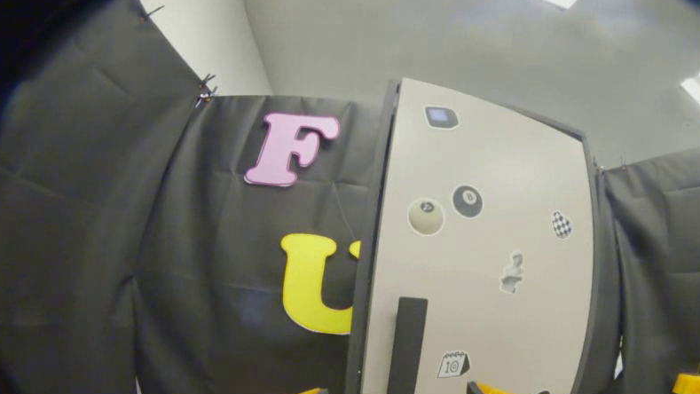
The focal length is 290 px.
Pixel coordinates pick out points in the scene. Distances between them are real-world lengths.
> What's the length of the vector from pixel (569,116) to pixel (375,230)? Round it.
approx. 251cm
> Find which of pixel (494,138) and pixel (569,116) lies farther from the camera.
pixel (569,116)
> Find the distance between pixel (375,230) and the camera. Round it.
approx. 37cm
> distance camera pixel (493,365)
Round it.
approx. 29cm
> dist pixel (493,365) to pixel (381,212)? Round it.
approx. 30cm
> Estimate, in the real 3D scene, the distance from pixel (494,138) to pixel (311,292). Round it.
approx. 65cm
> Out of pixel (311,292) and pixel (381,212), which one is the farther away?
pixel (311,292)
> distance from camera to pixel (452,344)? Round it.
approx. 31cm
